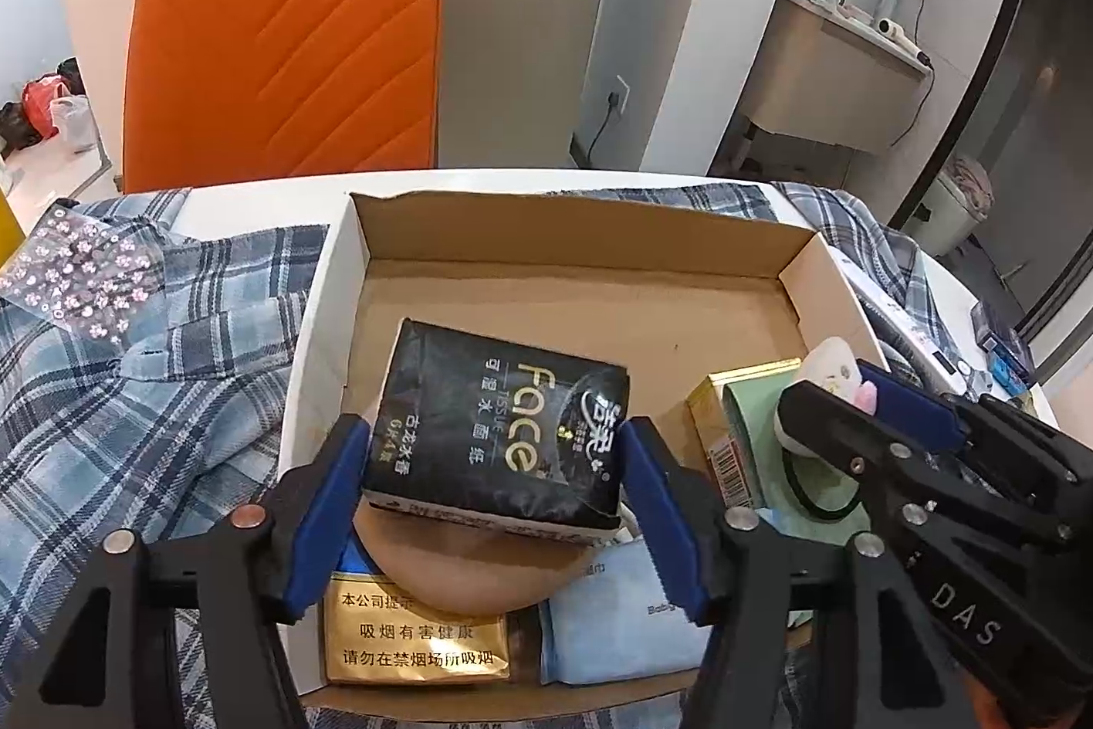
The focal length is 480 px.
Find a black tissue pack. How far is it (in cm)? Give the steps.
Pixel: (490, 431)
Opposite edges: (378, 410), (617, 459)
Apparent size = sqrt((617 - 378)^2 + (459 - 410)^2) = 244 px
True size: about 5.9 cm
Depth = focal length * true size / apparent size = 480 * 5.9 / 244 = 11.6 cm
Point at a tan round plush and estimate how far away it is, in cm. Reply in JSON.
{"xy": [460, 570], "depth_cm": 10.9}
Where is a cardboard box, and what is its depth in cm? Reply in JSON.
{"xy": [670, 295], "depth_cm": 22.1}
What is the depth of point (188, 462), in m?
0.139
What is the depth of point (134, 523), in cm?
11.4
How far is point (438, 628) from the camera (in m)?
0.111
